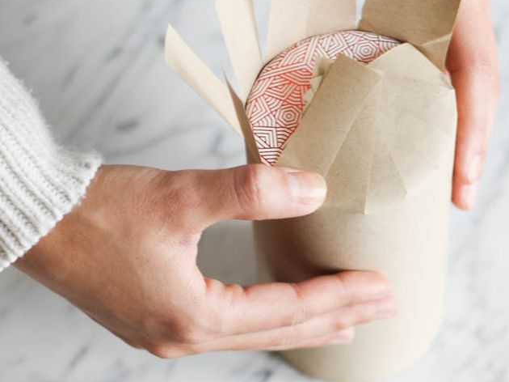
Along the camera's viewing axis, the cylindrical paper wrap is 72.5cm out.
The range from the camera to the kraft paper tube at pixel (354, 117) is 71.1cm.
Along the camera's viewing axis, the point at (407, 137) is 73.1cm out.
Comparing how far the point at (181, 108) and the point at (213, 190) are from the camera, the nearer is the point at (213, 190).
